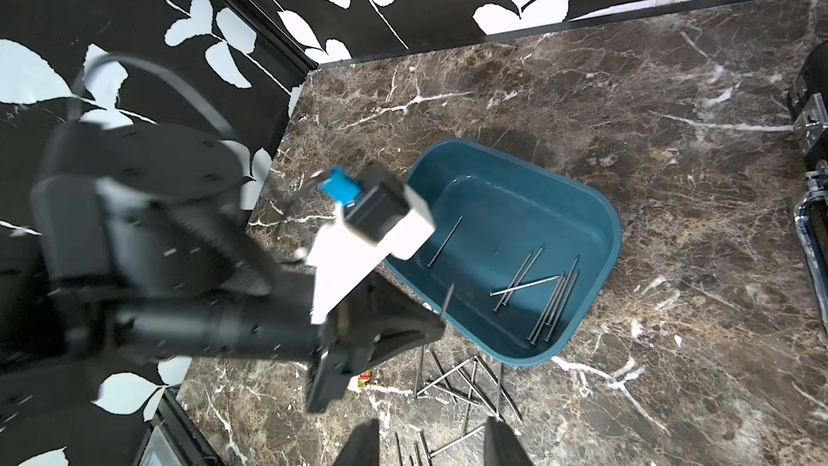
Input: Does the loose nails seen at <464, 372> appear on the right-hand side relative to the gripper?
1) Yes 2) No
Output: 1) Yes
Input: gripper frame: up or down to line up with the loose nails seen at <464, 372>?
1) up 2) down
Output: 2) down
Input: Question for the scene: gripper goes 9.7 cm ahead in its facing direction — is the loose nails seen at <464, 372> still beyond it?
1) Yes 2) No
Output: 1) Yes
